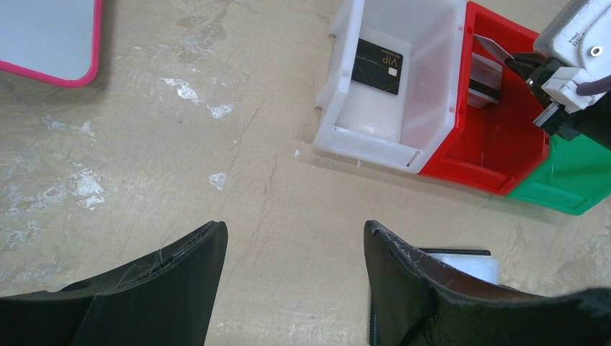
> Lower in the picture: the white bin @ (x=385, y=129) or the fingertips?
The fingertips.
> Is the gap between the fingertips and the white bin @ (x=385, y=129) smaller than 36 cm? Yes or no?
Yes.
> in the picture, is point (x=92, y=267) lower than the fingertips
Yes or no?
Yes.
